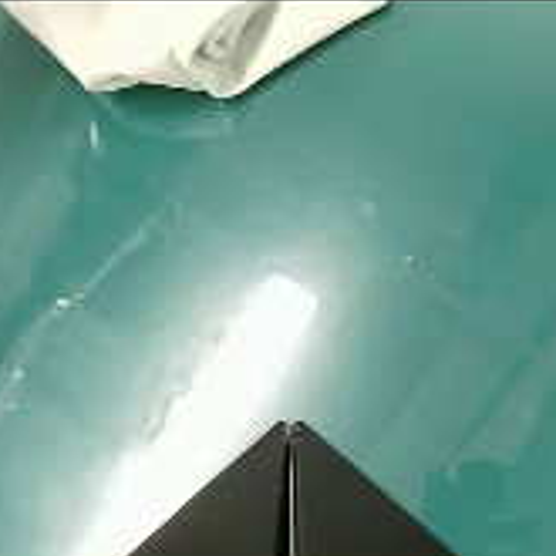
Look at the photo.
From the viewpoint of this shot, is the point at x=308, y=342 under 20 cm away? Return a boolean. false
What's the z-distance of the point at x=96, y=385 from the camera? Report lengths in centimeters. A rough figure will do. Just the number. 40
Kindly provide the distance between the point at x=96, y=385 and the point at x=193, y=530. Report lengths in centimeters. A rough figure will do. Just the number. 30
How far does the point at x=193, y=530 lie from the point of view of this shot? Report lengths in centimeters. A rough figure will do. Just the number. 11
Depth reading at the point at x=540, y=247? Report lengths in centimeters. A rough figure will do. Just the number. 38
Distance of the point at x=540, y=247 relative to the point at x=338, y=173? Report lengths in centimeters. A rough figure will do. Just the number. 11
Tell me how far into the scene the point at x=402, y=203 sits, measured from the camera. Report lengths in centimeters. A rough figure will do. Just the number. 40
30 cm — is the point at x=338, y=173 closer than that to the camera? Return a boolean. false
